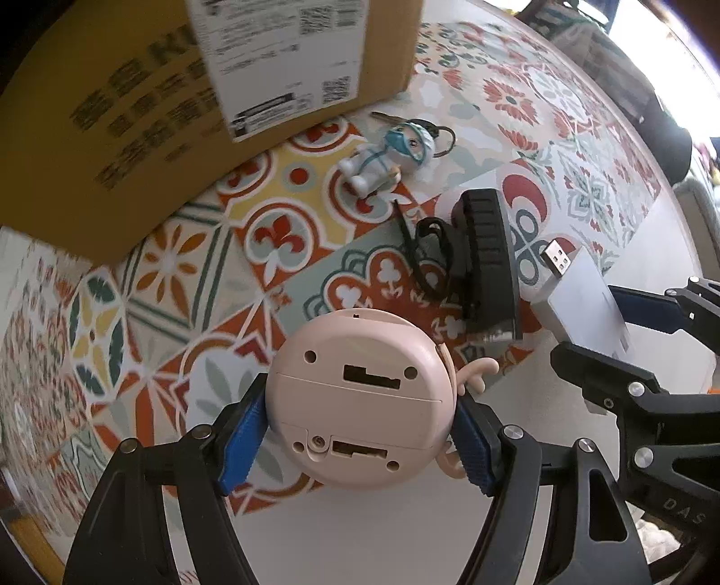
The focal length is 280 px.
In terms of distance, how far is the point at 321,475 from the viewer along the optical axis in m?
0.076

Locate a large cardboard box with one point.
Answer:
[135,113]

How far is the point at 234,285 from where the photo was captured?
0.127 meters

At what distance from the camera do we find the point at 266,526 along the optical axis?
0.365 ft

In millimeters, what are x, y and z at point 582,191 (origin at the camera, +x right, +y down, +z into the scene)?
(162, -82, 136)

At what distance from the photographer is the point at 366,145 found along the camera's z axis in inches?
5.06

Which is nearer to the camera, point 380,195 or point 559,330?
point 559,330

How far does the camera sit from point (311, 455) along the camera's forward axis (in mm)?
76

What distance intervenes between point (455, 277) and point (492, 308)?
0.020m

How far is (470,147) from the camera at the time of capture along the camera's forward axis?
0.138 metres

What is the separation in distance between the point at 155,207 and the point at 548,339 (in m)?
0.225

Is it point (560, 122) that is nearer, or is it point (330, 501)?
point (330, 501)

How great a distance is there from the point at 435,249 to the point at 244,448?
4.61 inches

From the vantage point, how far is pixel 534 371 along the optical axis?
12.2cm

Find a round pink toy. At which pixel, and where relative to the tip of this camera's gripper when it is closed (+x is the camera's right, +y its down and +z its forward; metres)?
(360, 396), offset (0.001, -0.009, -0.056)

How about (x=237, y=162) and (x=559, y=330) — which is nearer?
(x=559, y=330)

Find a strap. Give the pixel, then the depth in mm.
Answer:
(449, 258), 111 mm

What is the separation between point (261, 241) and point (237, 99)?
0.072 metres

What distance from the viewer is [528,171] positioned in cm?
13.7

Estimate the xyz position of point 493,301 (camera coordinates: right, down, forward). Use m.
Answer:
(0.054, -0.002, 0.100)
